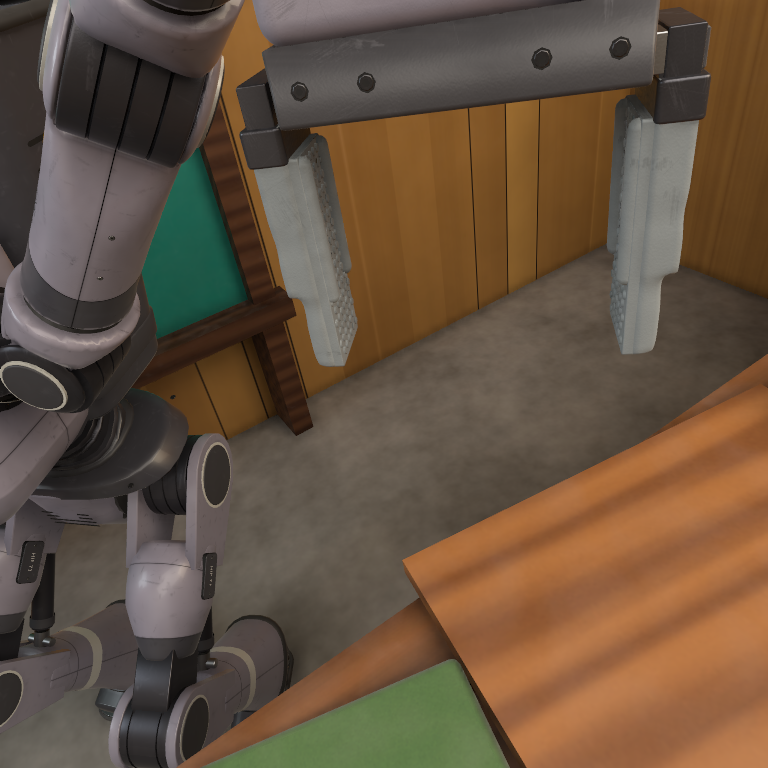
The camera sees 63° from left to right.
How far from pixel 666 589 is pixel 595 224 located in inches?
86.16

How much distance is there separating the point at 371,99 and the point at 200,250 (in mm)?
1385

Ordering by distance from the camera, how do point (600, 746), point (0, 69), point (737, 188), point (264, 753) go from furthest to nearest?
point (737, 188) > point (0, 69) > point (264, 753) > point (600, 746)

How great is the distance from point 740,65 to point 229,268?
1560mm

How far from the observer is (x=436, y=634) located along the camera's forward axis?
1.354 ft

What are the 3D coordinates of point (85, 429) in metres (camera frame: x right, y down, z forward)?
(-0.385, 0.059, 0.805)

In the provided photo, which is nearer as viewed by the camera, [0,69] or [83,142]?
[83,142]

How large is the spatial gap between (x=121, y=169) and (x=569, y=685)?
40.7 centimetres

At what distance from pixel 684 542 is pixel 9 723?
1.043 meters

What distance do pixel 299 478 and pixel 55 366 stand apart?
1235mm

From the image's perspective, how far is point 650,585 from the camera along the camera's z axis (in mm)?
402

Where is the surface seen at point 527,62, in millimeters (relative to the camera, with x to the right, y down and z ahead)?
(35, -77, 151)

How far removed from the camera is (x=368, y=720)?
0.365 meters

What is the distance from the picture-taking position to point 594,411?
175.9 cm

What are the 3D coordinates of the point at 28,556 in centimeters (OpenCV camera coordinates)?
(-55.1, 26.7, 96.9)

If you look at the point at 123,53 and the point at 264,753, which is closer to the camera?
the point at 123,53

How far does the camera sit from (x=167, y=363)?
4.824 feet

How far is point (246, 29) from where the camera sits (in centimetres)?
137.0

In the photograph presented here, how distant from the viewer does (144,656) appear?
0.870 metres

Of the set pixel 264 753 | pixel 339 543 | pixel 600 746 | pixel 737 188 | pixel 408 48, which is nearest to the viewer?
pixel 408 48

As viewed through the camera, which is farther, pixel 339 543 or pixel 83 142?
pixel 339 543

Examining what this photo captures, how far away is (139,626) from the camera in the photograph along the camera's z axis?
0.862 metres

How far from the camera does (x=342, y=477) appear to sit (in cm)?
169.9
